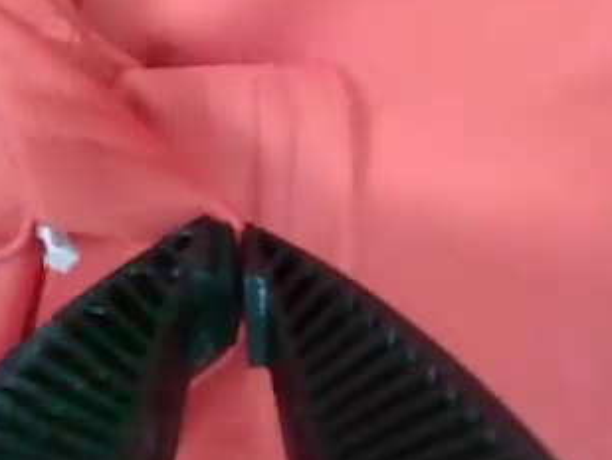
### So how far away from us is pixel [321, 433] in this picture? Reply in plain English.
Seen from the camera, pixel [321, 433] lies at a depth of 96 mm.

### Estimate the distance between the camera and the red shirt located at [504, 20]. Reply in plain English.
The red shirt located at [504, 20] appears at a camera distance of 131 mm.

### Determine whether pixel [513, 187] or pixel [201, 314] is closer to the camera. Reply in plain English.
Looking at pixel [513, 187] and pixel [201, 314], what sits nearer the lens is pixel [201, 314].

### What's the camera's distance to pixel [440, 94]? Reply in plain English.
Measured from the camera, pixel [440, 94] is 138 mm away.

### I'd like to know the distance between pixel [513, 187] and the red shirt located at [504, 20]. Reply in plain English.
In the real scene, pixel [513, 187] and the red shirt located at [504, 20] are separated by 27 mm, point to point.

### Tell me how far into the scene pixel [52, 191] sits, measured from the camera. Reply in plain English.
The camera is separated from pixel [52, 191] by 139 mm.

